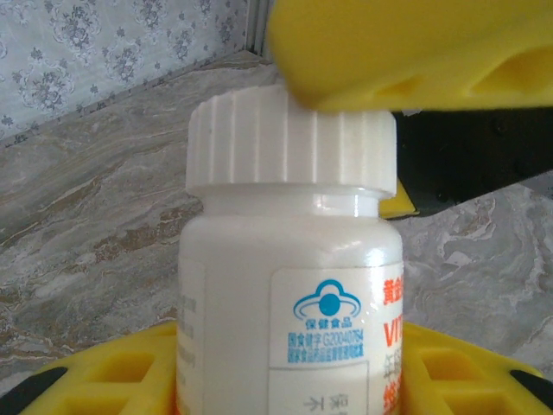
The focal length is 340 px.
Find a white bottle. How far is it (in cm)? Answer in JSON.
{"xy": [290, 265], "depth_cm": 5.1}
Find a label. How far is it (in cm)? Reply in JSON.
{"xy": [337, 333], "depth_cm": 5.2}
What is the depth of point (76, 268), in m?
0.310
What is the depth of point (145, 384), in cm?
5.9
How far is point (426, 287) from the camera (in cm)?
36.6
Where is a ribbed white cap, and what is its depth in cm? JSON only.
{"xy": [251, 136], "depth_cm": 5.5}
